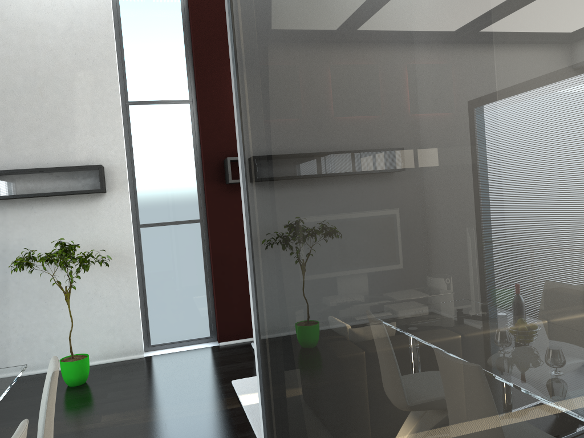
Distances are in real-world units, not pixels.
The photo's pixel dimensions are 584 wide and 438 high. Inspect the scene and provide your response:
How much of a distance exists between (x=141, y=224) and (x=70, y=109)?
154 centimetres

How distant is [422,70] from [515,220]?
246 mm

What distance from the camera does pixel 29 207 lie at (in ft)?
18.6

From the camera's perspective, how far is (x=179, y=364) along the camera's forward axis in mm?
5616

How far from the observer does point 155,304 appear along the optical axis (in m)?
6.27

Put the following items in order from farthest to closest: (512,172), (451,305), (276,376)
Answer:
(276,376) → (451,305) → (512,172)

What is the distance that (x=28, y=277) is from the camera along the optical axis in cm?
568

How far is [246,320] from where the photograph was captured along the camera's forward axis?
6351 mm

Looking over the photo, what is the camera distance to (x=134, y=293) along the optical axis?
236 inches

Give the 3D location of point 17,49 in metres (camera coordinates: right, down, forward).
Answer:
(-3.05, -1.88, 5.62)

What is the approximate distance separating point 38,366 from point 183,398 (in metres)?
2.18

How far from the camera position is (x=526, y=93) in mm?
480

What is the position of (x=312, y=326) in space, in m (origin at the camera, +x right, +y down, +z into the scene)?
(0.05, 0.26, 1.23)

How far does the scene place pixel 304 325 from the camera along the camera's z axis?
1.30m

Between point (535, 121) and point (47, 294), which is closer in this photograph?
point (535, 121)

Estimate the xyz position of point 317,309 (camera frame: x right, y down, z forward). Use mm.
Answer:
(61, 213, 1182)

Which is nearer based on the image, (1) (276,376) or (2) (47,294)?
(1) (276,376)

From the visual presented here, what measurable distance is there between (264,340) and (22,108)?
16.6 ft

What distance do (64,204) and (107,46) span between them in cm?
189

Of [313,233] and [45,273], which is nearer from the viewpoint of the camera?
[313,233]

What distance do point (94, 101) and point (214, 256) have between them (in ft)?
7.51

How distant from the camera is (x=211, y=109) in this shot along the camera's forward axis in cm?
619

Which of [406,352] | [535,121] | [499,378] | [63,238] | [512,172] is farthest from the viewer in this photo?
[63,238]
